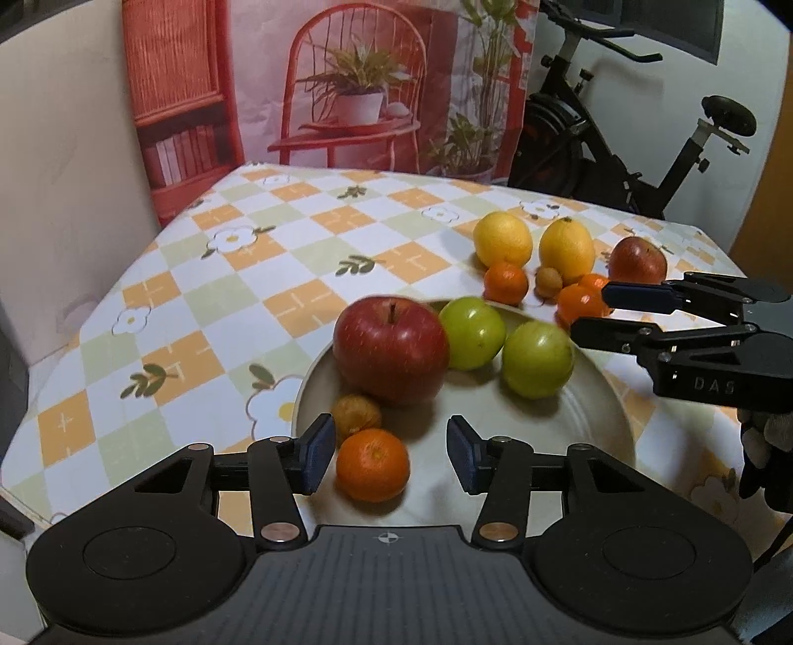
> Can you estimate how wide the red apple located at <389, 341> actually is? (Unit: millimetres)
I'd put it at 61 mm.
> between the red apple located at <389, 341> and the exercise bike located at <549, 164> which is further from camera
The exercise bike lies farther out.
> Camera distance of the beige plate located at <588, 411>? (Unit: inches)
Somewhere near 8.5 in.
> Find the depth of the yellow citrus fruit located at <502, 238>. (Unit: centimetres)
30.4 cm from the camera.
